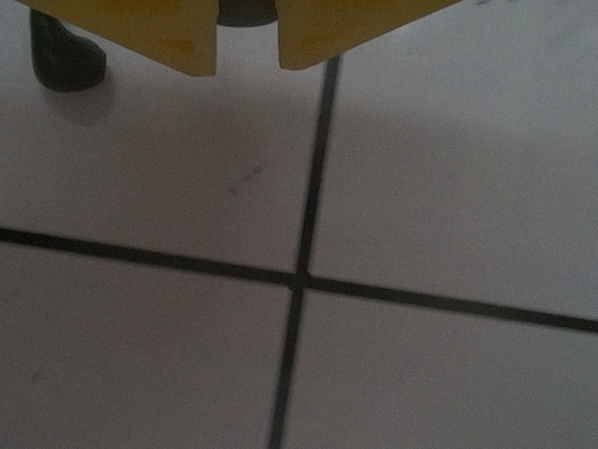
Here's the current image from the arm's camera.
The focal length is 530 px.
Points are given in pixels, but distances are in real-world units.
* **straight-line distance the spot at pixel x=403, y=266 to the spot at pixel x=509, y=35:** 6.8 cm
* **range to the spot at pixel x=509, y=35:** 14.6 cm
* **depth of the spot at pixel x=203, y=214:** 13.0 cm
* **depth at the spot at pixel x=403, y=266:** 13.7 cm
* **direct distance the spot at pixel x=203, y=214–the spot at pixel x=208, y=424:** 5.1 cm
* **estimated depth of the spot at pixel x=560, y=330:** 14.4 cm
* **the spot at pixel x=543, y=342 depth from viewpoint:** 14.3 cm
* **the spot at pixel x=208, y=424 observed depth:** 12.7 cm
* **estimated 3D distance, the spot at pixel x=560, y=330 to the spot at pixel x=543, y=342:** 0.6 cm
